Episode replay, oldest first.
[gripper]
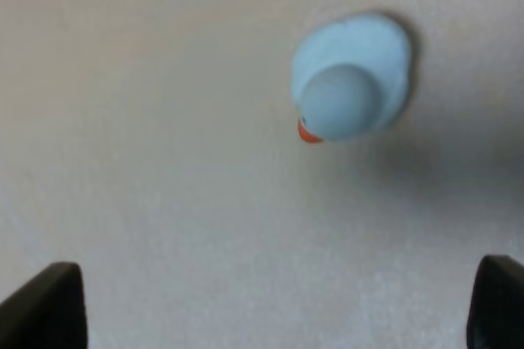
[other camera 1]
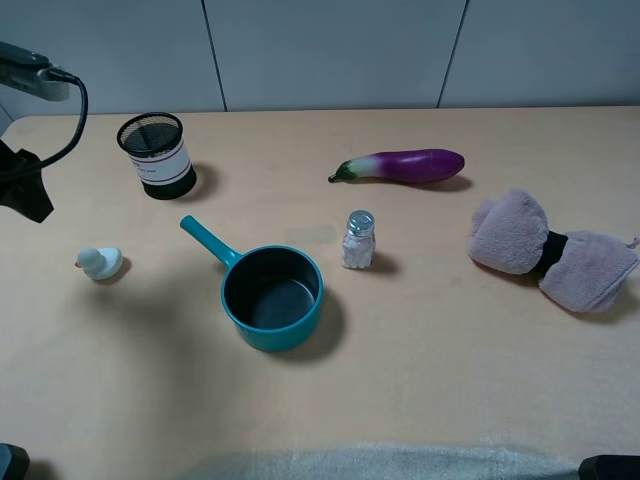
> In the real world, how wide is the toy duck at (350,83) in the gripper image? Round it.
2 inches
